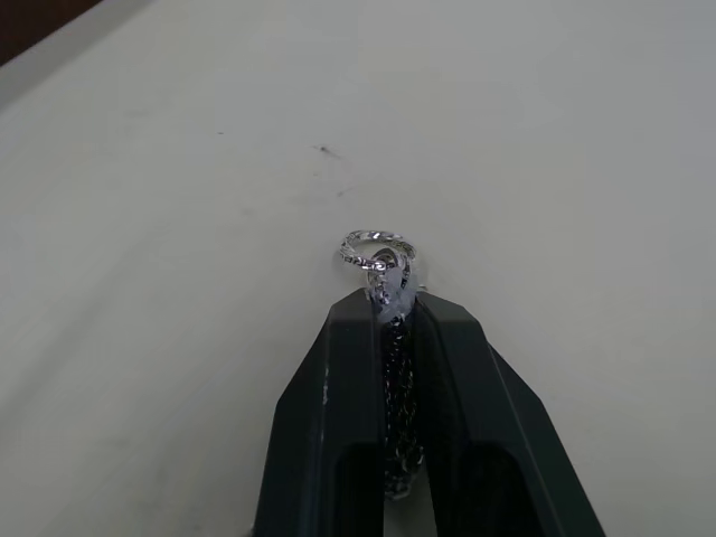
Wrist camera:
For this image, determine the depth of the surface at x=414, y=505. Depth: 7.5 cm.
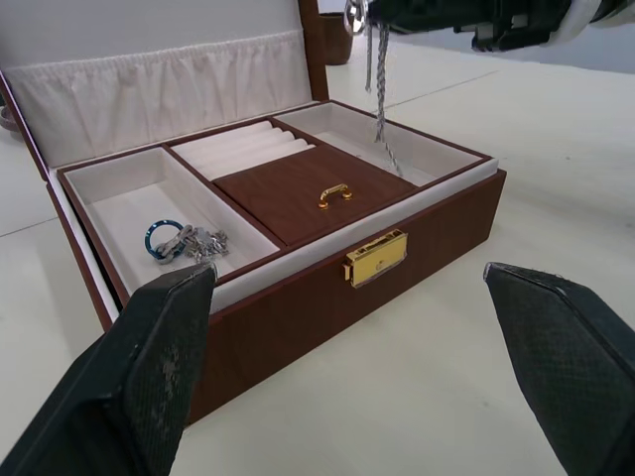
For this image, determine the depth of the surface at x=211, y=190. Depth: 21.0 cm.
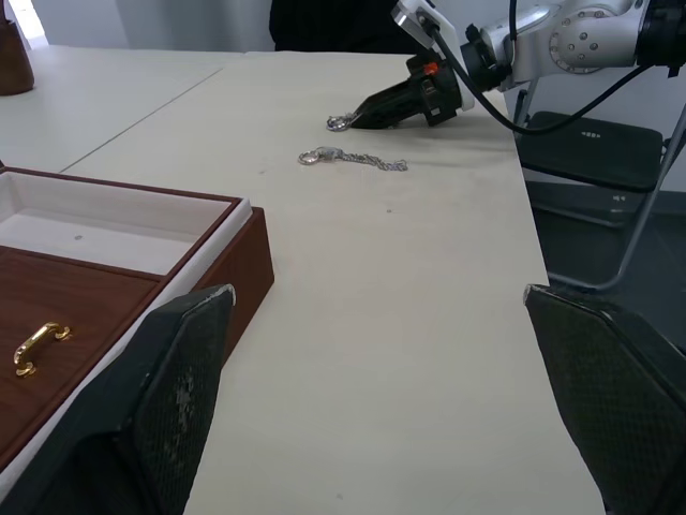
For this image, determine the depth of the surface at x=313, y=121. Depth: 44.7 cm.
